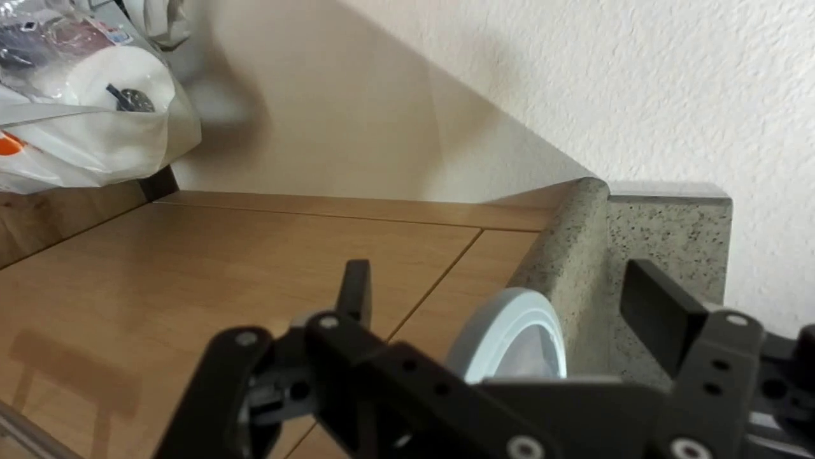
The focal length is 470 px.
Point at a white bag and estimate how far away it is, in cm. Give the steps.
Pixel: (74, 144)
Endpoints: (80, 59), (105, 184)
Apparent span = √((105 - 80)² + (184 - 59)²) = 127 px
True span ≈ 12.1 cm
Depth = focal length · true span / apparent span = 470 · 12.1 / 127 = 44.8 cm
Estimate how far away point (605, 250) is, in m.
0.455
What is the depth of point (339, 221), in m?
0.568
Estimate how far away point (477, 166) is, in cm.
51.3
